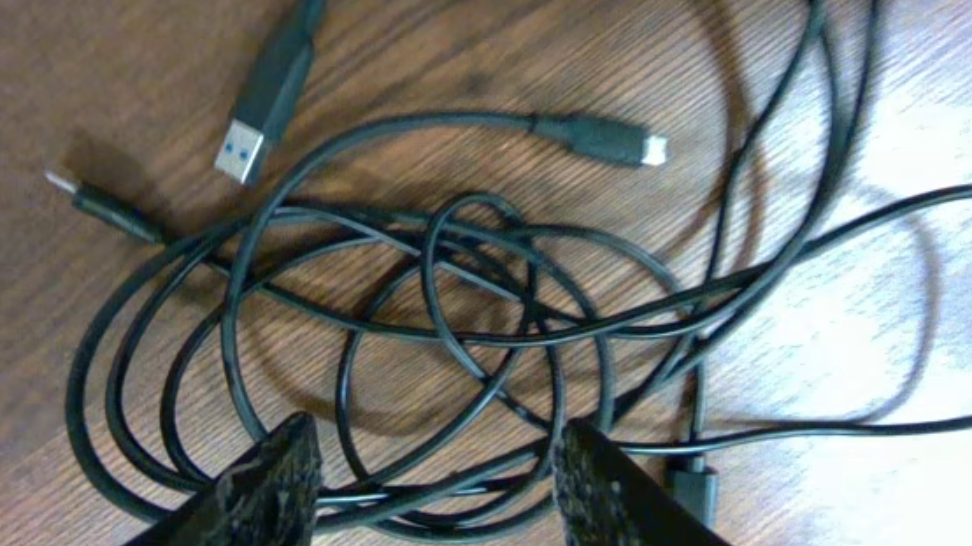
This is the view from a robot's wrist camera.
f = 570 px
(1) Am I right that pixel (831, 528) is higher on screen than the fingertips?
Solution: No.
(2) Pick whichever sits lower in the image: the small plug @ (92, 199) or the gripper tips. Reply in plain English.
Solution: In the image, the gripper tips appear lower than the small plug @ (92, 199).
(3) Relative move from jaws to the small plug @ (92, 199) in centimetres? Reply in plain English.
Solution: 8.9 cm to the left, 2.0 cm up and 6.1 cm forward to reach the small plug @ (92, 199).
